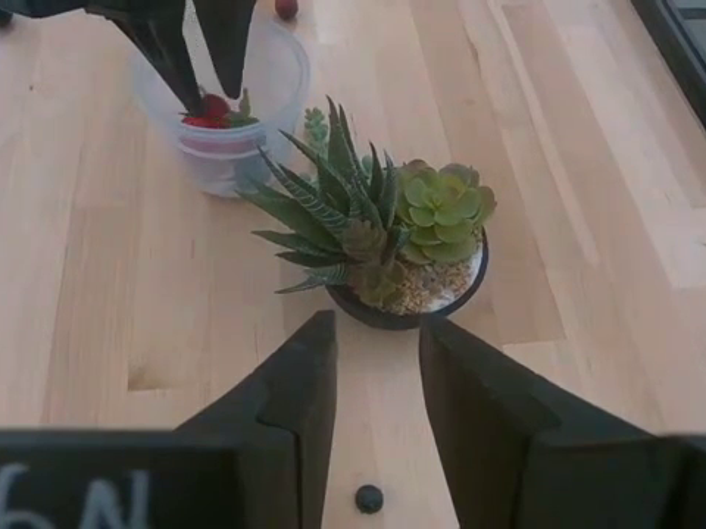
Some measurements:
Which direction and how far sideways to align the fingertips with the small round translucent plastic tub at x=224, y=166, in cm? Reply in plain English. Answer: Approximately 8.3 cm to the left.
Estimate depth: the small round translucent plastic tub. Answer in cm. Reply in plain English. Answer: It's roughly 30.6 cm from the lens.
In the picture from the camera on the wrist, what's the up/down difference between the small round translucent plastic tub and the gripper's direction line, in cm? Reply in plain English. Answer: 0.7 cm up in the tool frame.
What is the projected distance from the fingertips to the small potted plant along the approach direction, in cm? Reply in plain English. Answer: 12.5 cm forward.
Give me the side offset to the small potted plant, measured from the fingertips. Answer in cm. Reply in plain English. Answer: About 1.3 cm to the right.
